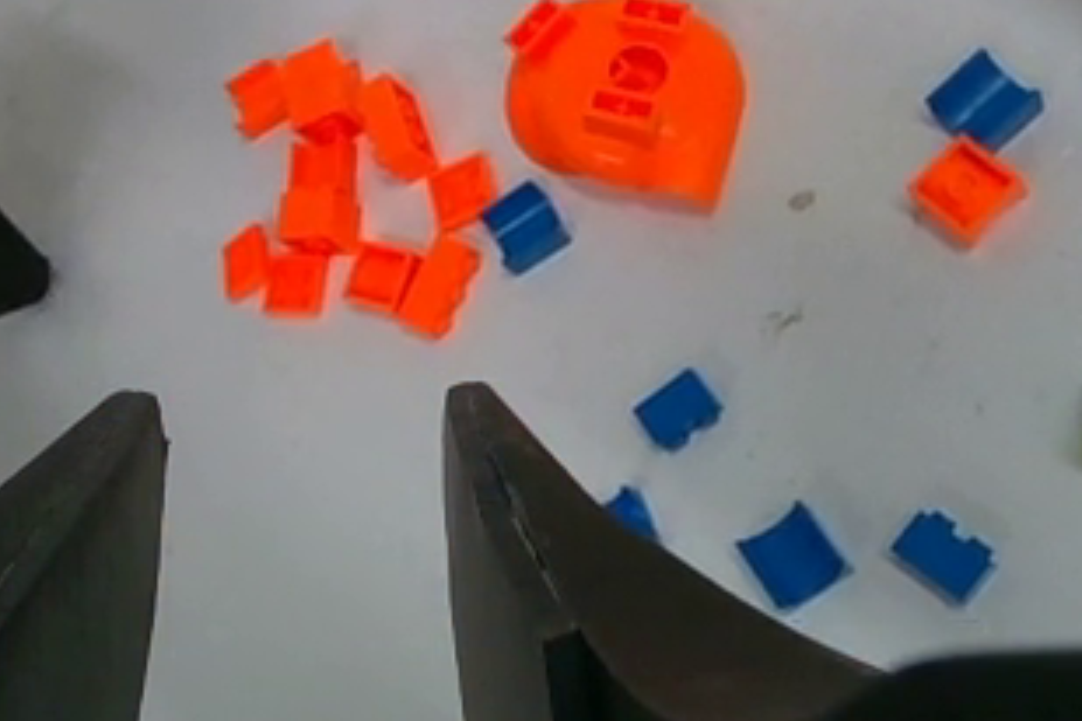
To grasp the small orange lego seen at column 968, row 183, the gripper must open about eighteen millimetres.
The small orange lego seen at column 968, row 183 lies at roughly two hundred seventy-seven millimetres from the camera.
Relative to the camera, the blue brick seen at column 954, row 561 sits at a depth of two hundred fifty-six millimetres.
